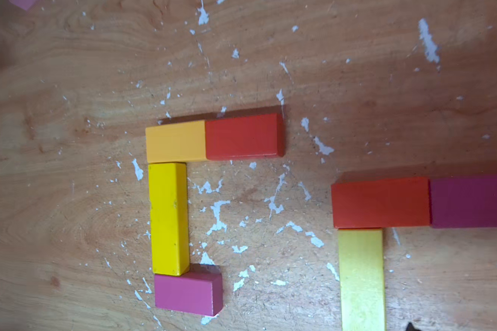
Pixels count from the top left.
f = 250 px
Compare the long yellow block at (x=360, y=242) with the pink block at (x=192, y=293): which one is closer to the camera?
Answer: The long yellow block.
